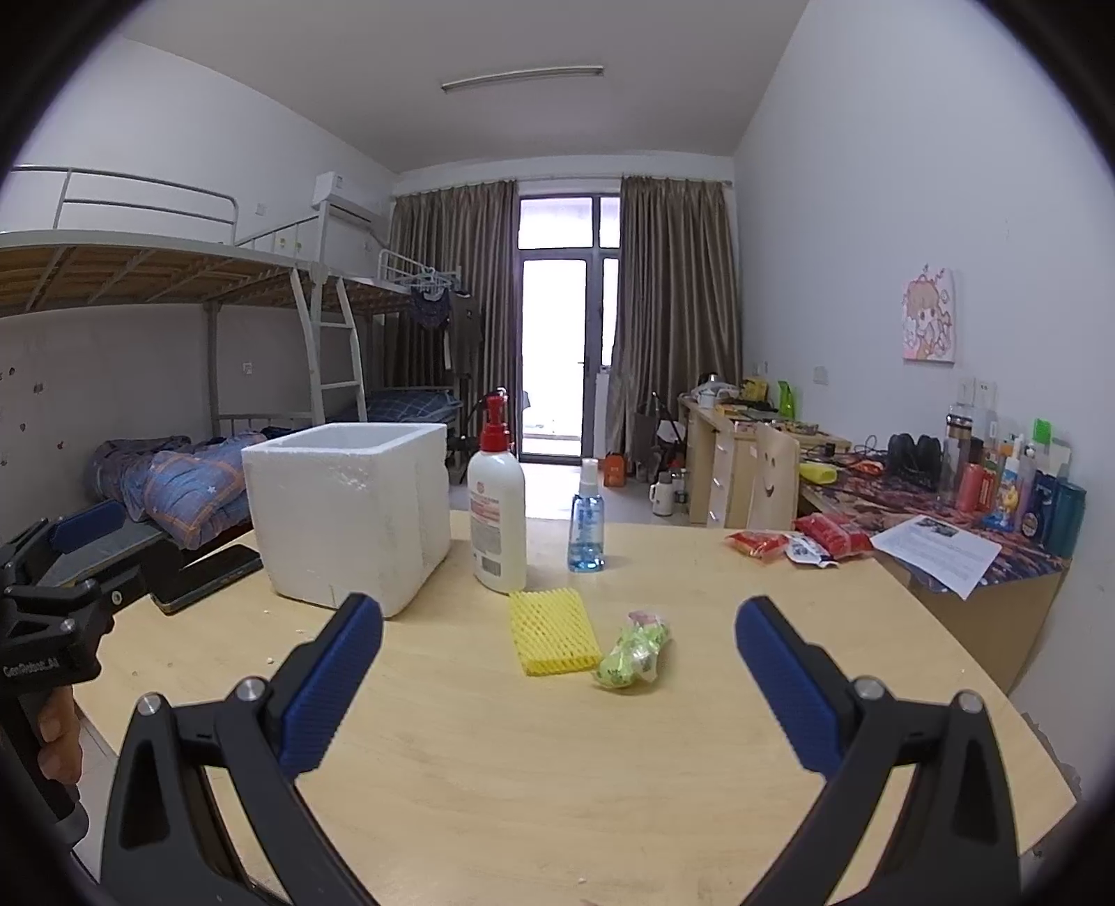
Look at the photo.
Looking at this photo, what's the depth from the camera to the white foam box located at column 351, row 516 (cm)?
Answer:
About 33.6 centimetres.
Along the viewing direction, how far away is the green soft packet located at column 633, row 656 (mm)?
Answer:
Roughly 285 millimetres.
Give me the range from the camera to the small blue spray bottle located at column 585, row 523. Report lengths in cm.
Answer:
Close to 46.8 centimetres.
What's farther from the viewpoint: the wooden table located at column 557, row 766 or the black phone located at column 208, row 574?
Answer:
The more distant is the black phone.
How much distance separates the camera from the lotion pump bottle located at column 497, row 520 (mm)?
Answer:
About 402 millimetres from the camera.
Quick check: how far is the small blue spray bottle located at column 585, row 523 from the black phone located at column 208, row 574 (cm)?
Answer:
Straight line: 45.6 centimetres.
